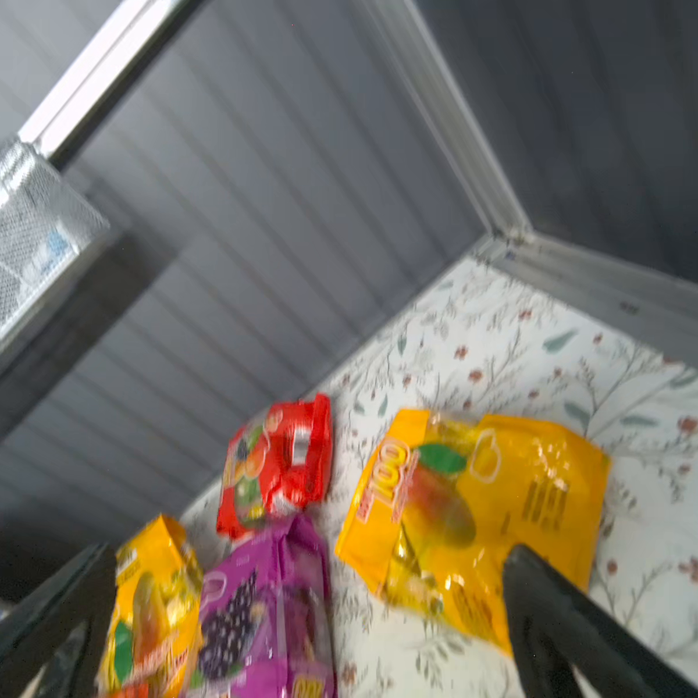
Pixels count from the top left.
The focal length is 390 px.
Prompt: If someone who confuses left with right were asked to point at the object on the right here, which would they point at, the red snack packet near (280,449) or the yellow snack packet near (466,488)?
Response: the red snack packet

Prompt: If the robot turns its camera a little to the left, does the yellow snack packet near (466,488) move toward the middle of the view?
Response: no

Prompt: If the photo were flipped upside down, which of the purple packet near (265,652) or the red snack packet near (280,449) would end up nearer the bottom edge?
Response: the red snack packet

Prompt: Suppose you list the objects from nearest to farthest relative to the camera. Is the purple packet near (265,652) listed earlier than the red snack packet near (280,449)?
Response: yes

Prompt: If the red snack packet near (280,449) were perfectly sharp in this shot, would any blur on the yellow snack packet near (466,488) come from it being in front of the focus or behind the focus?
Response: in front of the focus

